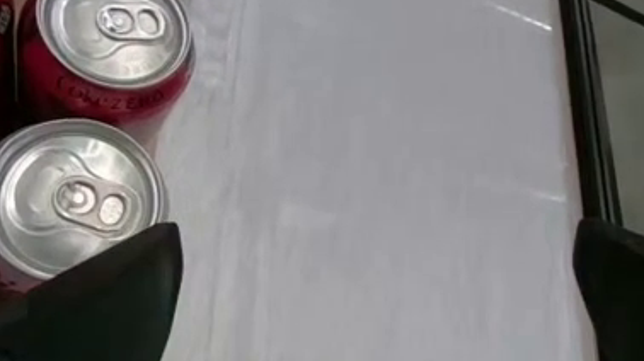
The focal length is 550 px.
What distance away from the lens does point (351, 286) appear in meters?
0.41

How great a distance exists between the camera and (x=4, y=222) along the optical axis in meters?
0.17

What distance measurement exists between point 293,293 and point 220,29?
20.2 centimetres

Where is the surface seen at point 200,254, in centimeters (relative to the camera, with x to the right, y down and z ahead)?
(-7.9, 4.8, 36.1)

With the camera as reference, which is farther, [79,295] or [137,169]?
[137,169]

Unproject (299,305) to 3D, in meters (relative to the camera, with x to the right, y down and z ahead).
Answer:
(-0.016, 0.086, 0.383)

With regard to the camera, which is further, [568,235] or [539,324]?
[568,235]

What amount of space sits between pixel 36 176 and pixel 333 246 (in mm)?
259

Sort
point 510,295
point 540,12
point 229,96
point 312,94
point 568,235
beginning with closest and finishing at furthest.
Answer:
point 229,96
point 312,94
point 510,295
point 568,235
point 540,12

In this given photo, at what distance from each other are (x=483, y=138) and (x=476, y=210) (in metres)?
0.07

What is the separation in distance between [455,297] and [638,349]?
36.8 cm

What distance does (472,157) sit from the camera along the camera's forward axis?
501 millimetres

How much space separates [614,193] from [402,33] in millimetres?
275

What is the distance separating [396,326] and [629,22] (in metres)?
2.59

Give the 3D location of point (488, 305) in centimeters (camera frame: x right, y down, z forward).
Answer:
(13.7, 10.3, 46.2)

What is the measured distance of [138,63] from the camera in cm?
20.1

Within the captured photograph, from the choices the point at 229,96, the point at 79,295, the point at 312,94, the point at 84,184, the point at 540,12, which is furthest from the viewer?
the point at 540,12

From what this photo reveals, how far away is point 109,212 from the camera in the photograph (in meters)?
0.18

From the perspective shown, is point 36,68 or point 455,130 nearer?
point 36,68

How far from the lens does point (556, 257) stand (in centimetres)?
51.4

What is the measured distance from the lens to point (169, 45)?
207mm

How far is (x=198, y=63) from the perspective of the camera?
15.65 inches

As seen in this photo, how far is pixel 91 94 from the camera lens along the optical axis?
195mm
